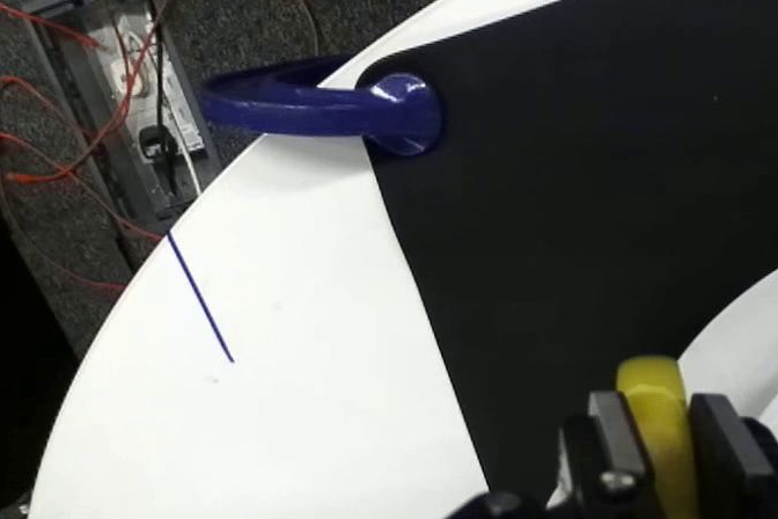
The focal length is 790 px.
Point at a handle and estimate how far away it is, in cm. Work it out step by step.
Location: (268, 100)
Edges: (210, 79), (441, 116)
Apparent size = √((441 − 210)² + (116 − 79)²) = 234 px
Real size ≈ 9.1 cm
Depth = focal length × real size / apparent size = 790 × 9.1 / 234 = 30.7 cm
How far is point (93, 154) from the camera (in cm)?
116.7
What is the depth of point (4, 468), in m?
1.14
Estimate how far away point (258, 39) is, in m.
1.05
